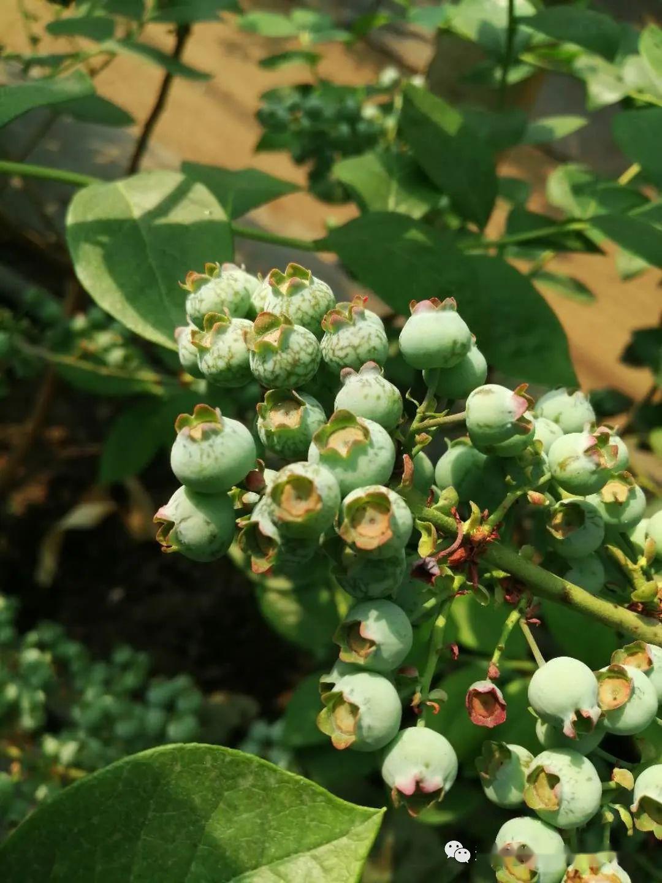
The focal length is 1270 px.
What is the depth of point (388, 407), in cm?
17.1
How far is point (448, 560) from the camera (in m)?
0.176
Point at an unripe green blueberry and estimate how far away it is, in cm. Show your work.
Position in the image: (211, 451)
Opposite edges: (184, 414), (236, 483)
Apparent size = √((236 − 184)² + (483 − 414)²) = 86 px
Real size ≈ 1.1 cm
Distance from the camera = focal length × real size / apparent size = 1270 × 1.1 / 86 = 16.2 cm
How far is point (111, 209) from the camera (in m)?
0.239
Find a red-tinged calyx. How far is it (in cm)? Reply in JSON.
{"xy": [367, 521], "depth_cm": 16.1}
